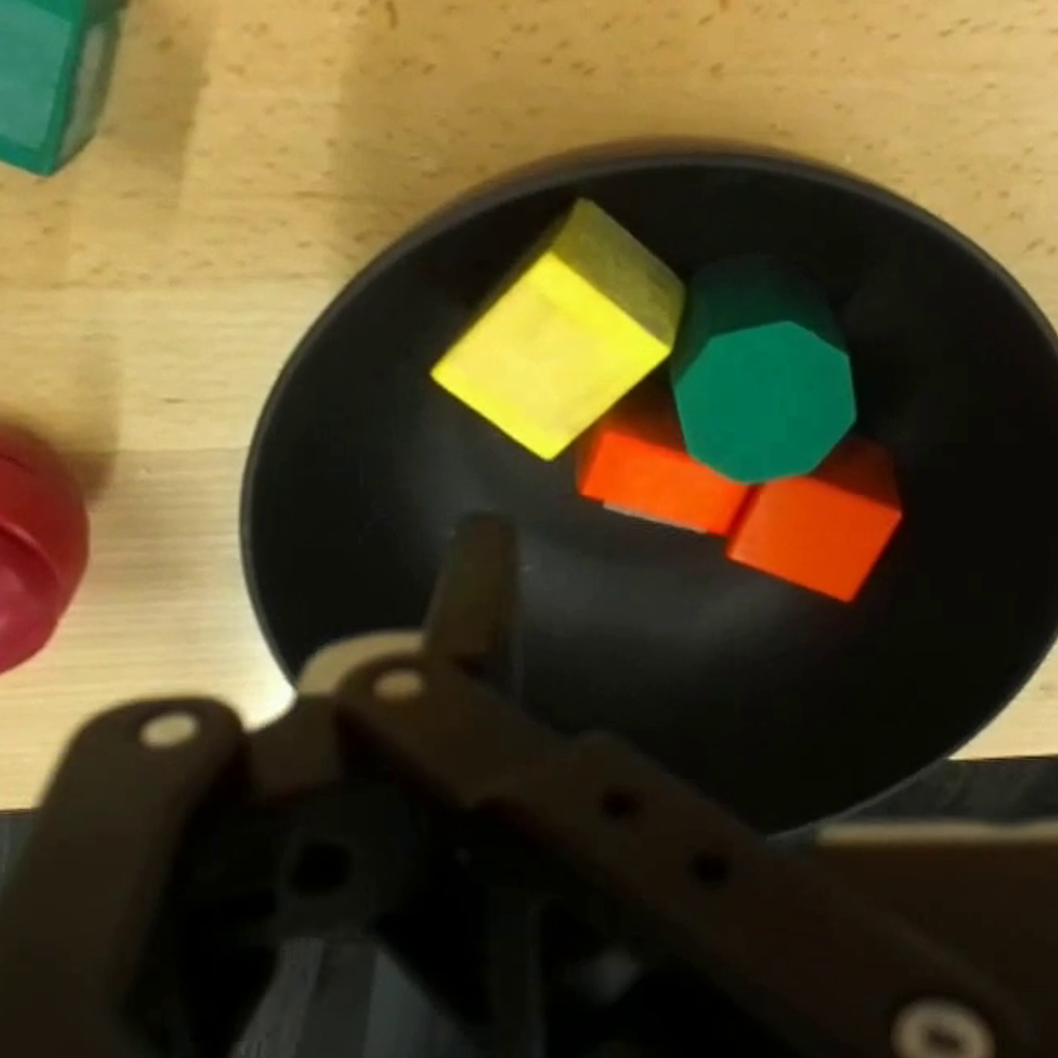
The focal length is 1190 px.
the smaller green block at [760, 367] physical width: 4cm
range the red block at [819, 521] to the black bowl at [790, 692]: 5cm
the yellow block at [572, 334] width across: 3cm
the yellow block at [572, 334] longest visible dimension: 5cm
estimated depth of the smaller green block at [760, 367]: 24cm
